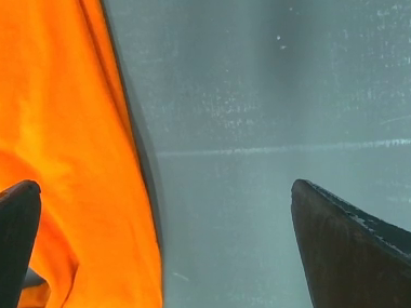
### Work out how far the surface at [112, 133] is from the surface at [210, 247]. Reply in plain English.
roughly 3.9in

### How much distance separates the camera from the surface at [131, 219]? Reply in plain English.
10.4in or so.

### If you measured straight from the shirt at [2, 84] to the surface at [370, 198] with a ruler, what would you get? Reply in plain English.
It comes to 8.7in.

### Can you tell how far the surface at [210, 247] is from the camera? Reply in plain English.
I'd estimate 10.9in.

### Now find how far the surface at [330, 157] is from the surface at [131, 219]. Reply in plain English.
Around 4.9in, point to point.

